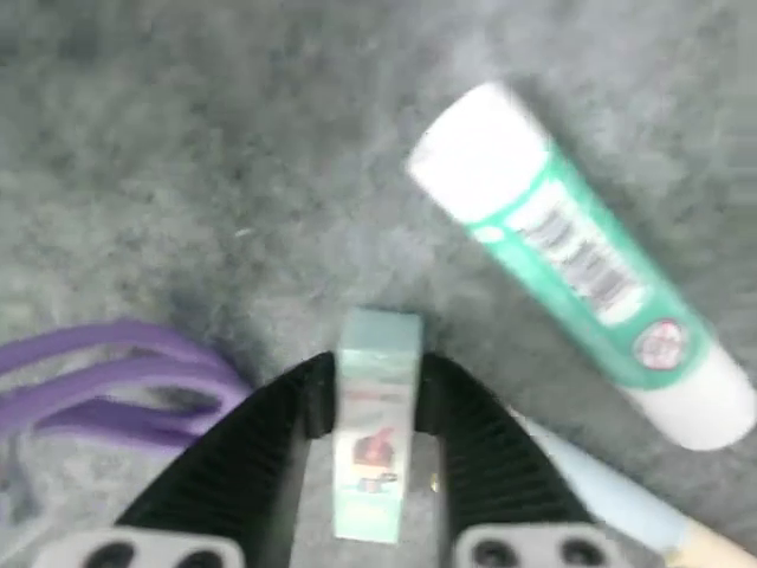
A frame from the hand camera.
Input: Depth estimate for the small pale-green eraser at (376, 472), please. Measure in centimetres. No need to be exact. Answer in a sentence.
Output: From where the picture was taken, the small pale-green eraser at (376, 472) is about 13 cm away.
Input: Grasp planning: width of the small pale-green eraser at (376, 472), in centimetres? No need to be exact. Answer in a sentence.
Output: The width of the small pale-green eraser at (376, 472) is 2 cm.
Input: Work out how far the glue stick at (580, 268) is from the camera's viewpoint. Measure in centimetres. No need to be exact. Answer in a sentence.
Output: Along the camera's viewing axis, the glue stick at (580, 268) is 11 cm out.
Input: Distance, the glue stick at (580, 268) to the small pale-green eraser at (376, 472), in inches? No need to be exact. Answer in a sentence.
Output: The distance of the glue stick at (580, 268) from the small pale-green eraser at (376, 472) is about 3 in.
